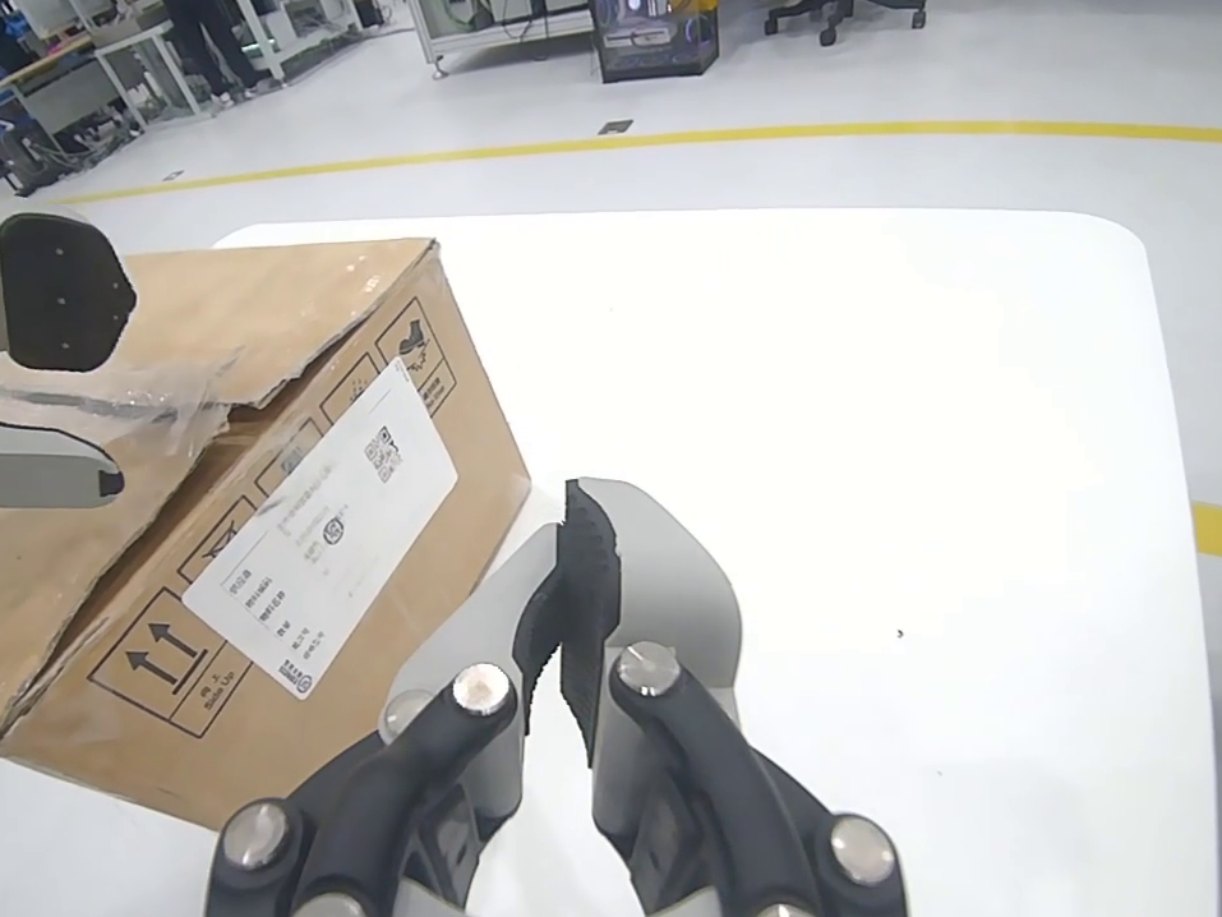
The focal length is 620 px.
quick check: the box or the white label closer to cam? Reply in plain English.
The closer one is the box.
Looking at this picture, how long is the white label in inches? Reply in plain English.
Estimated 4.8 inches.
